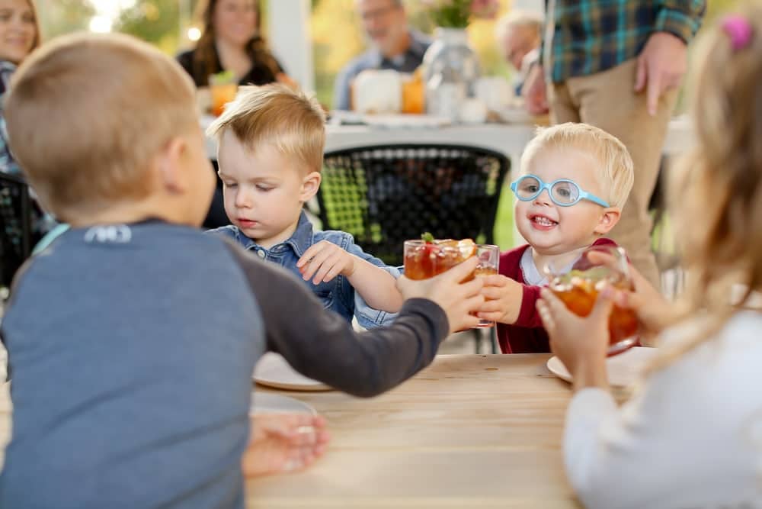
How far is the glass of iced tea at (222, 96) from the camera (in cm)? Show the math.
Edges: (218, 73), (219, 115)
True size ≈ 18.6 cm
Size in the image = √((219 - 218)² + (115 - 73)²) = 42 px
Focal length ≈ 800 px
Distance = focal length · true size / size in the image = 800 · 18.6 / 42 = 354.3 cm
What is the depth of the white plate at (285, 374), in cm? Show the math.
Edges: (255, 367), (332, 388)
True size ≈ 13.2 cm
Size in the image = √((332 - 255)² + (388 - 367)²) = 80 px
Distance = focal length · true size / size in the image = 800 · 13.2 / 80 = 132.0 cm
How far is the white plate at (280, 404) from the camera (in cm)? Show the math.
Edges: (250, 407), (314, 408)
True size ≈ 9.5 cm
Size in the image = √((314 - 250)² + (408 - 407)²) = 64 px
Distance = focal length · true size / size in the image = 800 · 9.5 / 64 = 118.8 cm
